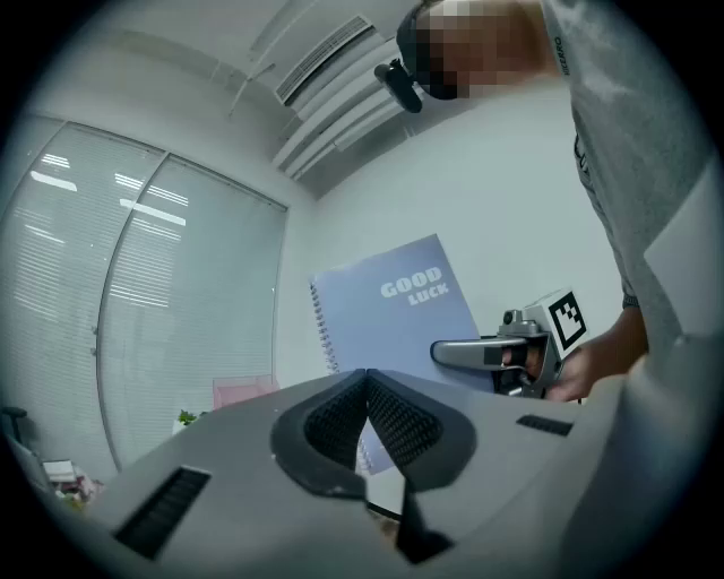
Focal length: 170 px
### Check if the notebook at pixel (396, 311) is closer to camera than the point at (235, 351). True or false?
True

